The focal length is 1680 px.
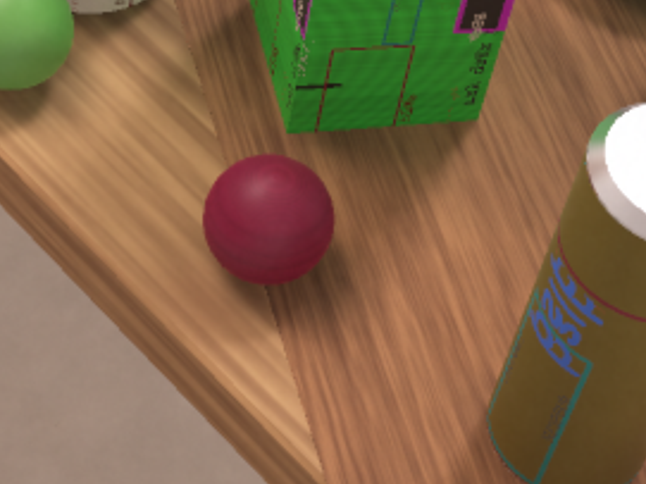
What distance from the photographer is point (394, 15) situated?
570 mm

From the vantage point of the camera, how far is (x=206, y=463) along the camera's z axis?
1424mm

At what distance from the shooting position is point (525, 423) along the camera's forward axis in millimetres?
507

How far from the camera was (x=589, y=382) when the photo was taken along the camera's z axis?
476 mm

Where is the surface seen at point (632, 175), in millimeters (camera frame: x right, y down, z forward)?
(81, -17, 434)

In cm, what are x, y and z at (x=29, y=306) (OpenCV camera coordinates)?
(-25.3, 5.5, 149.8)

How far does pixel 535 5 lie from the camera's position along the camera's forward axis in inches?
26.39

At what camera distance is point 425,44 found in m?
0.58

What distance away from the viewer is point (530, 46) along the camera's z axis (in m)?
0.66

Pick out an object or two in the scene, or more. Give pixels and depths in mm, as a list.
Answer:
- ball (10,27): 571 mm
- can (628,296): 445 mm

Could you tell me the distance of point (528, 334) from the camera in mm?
492
